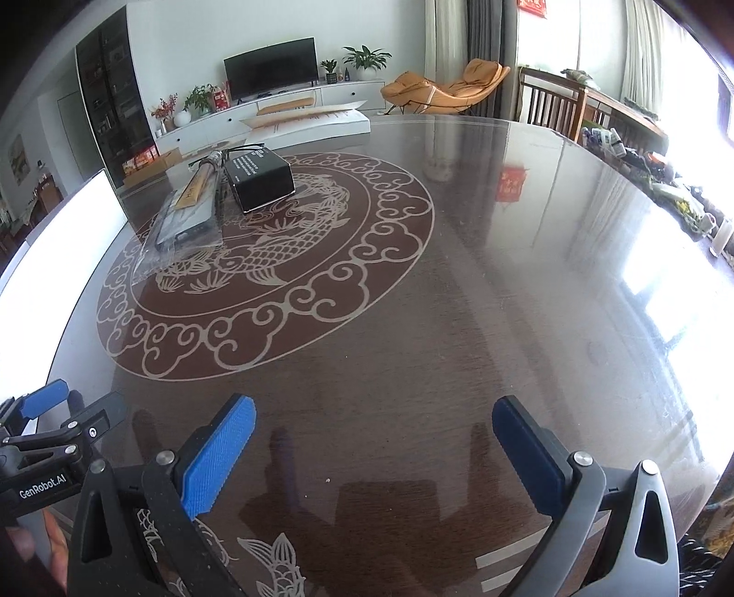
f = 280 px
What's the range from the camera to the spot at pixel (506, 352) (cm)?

It's 13.9 centimeters away.

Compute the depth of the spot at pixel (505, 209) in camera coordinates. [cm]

Depth: 22.7 centimeters.

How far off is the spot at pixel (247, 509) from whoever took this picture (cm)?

That's 9.6 centimeters.

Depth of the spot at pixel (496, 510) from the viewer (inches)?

Estimated at 3.6 inches.

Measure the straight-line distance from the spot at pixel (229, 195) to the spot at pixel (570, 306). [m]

About 0.350 meters apart.

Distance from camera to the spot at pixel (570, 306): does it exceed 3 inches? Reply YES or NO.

YES

